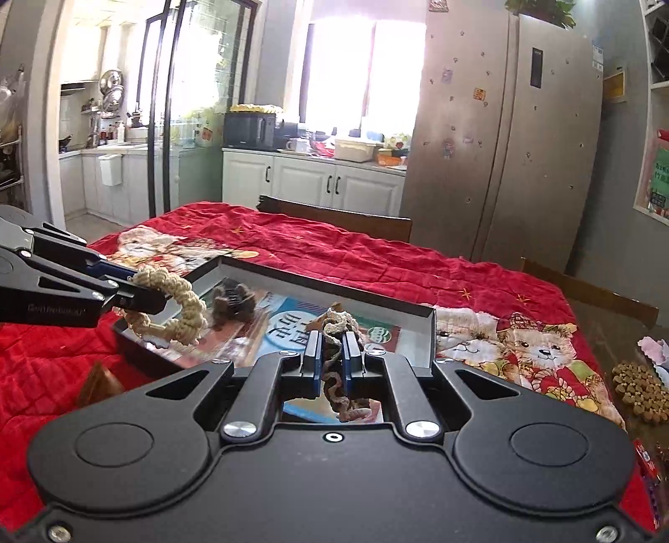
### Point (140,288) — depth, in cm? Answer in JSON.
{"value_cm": 18.2}

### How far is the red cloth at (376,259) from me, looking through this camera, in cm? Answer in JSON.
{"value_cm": 58.1}

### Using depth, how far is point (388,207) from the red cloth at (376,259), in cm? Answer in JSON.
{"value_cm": 128.8}

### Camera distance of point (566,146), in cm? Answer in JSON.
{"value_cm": 103.6}

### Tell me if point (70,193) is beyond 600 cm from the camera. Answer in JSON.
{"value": false}

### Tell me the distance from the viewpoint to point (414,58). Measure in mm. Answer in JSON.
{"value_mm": 1797}

